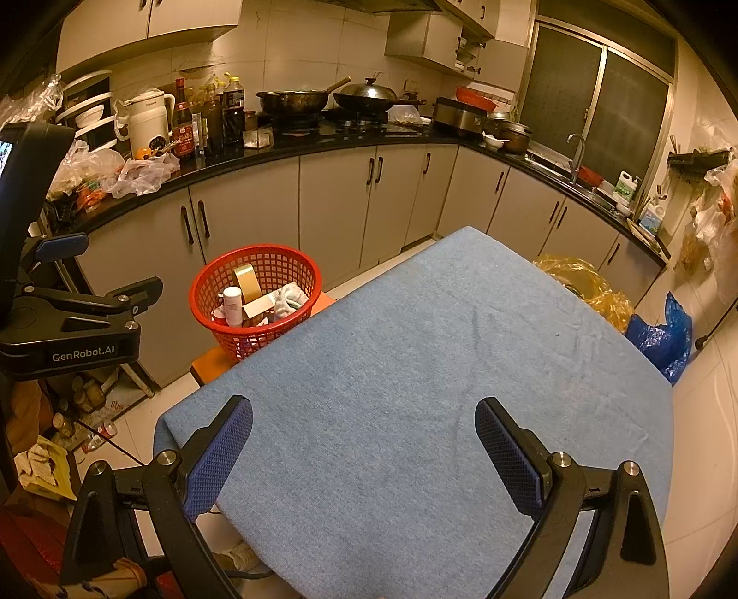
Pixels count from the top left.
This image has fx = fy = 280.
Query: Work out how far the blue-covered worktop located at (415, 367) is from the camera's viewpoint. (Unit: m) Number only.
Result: 0.342
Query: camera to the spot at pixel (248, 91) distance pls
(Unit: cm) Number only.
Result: 91.2
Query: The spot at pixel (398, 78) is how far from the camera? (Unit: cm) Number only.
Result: 138.9
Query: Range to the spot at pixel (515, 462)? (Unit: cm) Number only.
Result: 7.5
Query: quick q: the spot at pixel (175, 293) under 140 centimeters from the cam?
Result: Yes
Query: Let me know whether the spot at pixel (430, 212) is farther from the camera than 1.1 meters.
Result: Yes
